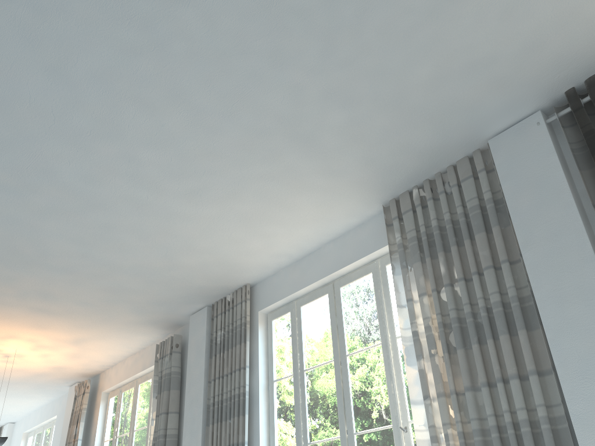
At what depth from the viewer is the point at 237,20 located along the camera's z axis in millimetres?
2590

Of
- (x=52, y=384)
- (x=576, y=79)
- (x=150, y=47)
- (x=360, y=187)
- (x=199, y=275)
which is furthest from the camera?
(x=52, y=384)

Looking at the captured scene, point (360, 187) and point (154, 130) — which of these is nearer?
point (154, 130)

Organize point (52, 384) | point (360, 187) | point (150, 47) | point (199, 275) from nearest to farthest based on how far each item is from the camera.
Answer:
point (150, 47), point (360, 187), point (199, 275), point (52, 384)

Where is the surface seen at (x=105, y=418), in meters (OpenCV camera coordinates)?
(-2.85, 2.81, 7.65)

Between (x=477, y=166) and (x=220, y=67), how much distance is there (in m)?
1.86

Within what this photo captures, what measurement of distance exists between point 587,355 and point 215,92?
2.46m

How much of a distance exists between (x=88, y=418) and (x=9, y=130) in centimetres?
602

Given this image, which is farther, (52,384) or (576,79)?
(52,384)

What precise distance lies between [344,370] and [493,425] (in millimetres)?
1472

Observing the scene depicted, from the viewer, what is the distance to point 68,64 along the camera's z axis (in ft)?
9.13

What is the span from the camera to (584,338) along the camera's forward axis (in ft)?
8.71

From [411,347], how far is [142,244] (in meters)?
2.46

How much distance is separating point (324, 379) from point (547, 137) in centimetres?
254

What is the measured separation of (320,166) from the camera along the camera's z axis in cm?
368

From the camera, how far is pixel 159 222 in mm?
4233

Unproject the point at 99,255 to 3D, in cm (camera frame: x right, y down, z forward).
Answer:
(-180, 23, 467)

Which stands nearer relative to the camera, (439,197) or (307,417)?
(439,197)

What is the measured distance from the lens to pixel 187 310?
19.5ft

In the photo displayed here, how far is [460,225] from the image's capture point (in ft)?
11.5

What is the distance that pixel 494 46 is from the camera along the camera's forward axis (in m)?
2.81

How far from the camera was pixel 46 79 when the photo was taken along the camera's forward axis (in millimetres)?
2863

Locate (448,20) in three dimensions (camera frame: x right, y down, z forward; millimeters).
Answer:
(776, -1078, 2651)
